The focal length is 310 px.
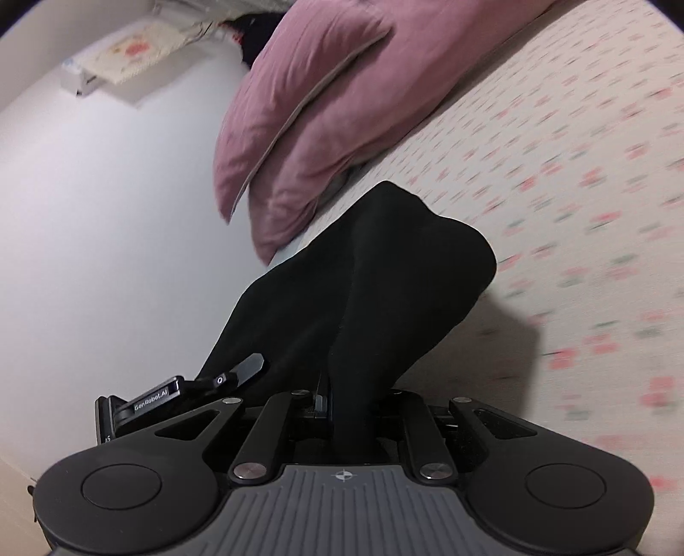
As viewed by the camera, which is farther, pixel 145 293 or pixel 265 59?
pixel 145 293

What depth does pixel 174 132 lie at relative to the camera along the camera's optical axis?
143.6 centimetres

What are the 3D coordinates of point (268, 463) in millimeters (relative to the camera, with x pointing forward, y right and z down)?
(59, -16, 35)

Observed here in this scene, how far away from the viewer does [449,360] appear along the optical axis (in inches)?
8.52

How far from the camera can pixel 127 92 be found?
1.27 meters

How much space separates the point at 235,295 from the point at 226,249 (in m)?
0.24

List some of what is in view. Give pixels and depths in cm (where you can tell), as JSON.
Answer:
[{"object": "pink pillow", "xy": [311, 110], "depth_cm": 57.7}, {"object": "sheet", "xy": [577, 193], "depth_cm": 17.3}, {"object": "pants", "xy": [406, 265]}]

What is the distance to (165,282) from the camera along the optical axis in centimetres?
126.4

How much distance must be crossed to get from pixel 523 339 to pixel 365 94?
0.51m

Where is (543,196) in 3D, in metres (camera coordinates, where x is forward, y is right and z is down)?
(0.204, 0.154, -0.080)

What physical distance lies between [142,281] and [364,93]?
1224 millimetres

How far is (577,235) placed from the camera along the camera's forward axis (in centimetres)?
16.5

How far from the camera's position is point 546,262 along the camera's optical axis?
7.16 inches

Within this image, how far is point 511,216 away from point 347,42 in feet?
1.54

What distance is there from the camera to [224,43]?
5.859 ft

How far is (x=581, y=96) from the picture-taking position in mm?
188

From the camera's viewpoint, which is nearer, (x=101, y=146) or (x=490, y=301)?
(x=490, y=301)

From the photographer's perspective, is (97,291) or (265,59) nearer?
(265,59)
